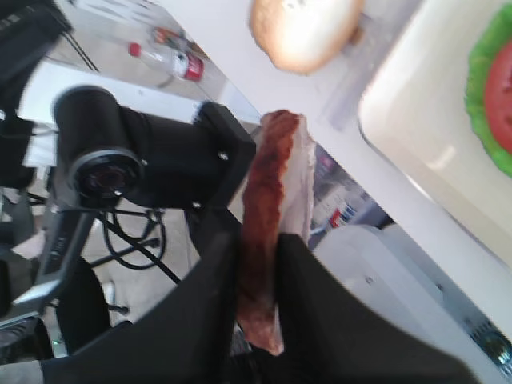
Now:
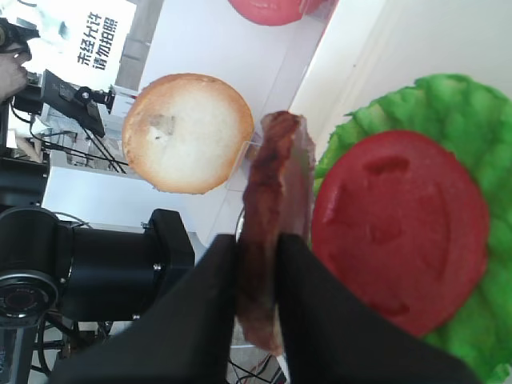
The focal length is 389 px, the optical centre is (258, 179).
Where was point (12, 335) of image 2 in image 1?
[75, 220]
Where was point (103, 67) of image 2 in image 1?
out of view
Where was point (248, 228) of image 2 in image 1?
moved
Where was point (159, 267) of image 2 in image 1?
[224, 155]
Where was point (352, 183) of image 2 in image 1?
out of view
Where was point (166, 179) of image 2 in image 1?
[285, 53]
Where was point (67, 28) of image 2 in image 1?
out of view
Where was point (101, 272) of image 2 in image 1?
[174, 156]
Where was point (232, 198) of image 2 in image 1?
[326, 81]
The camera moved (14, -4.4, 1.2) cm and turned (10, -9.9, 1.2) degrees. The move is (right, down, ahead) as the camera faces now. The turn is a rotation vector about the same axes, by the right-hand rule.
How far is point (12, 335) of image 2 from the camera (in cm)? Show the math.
Same point in image 1: (75, 220)
Lens distortion: small
With the camera's turn undone = (75, 220) rotated by (-10, 9.9, -1.2) degrees = (149, 289)
Parallax in x = 149 - 12 = 137 px
Pixels from centre = 149 - 258 = -109 px
Depth = (focal length * move right - pixels from centre * move ahead) / parallax = (389 * 14 - (-109) * 1.2) / 137 = (5446 - (-130.8)) / 137 = 5576.8 / 137 = 40.7 cm
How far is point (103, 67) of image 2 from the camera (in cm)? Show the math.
Same point in image 1: out of view, so can't triangulate
Depth by eye ~ 276.3 cm
